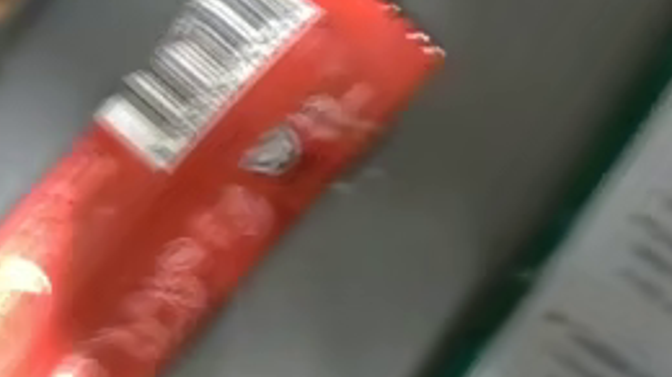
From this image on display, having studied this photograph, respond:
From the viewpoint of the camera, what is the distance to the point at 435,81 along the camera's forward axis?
0.128 meters

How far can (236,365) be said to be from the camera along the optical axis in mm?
129

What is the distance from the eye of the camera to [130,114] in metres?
0.125

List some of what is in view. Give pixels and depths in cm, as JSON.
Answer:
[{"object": "red bar wrapper", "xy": [102, 300], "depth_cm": 12.5}]

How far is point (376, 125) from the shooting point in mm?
127

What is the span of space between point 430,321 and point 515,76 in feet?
0.130

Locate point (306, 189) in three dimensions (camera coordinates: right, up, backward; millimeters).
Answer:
(-4, 0, -127)

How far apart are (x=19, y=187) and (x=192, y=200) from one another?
2.3cm

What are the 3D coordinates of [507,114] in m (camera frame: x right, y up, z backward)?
(0.026, 0.011, -0.127)

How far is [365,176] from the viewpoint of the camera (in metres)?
0.129

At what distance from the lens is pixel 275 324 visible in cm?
12.9

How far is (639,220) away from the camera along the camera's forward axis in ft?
0.378

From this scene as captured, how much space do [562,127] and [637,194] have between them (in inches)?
0.66

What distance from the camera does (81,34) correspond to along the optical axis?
0.416 ft
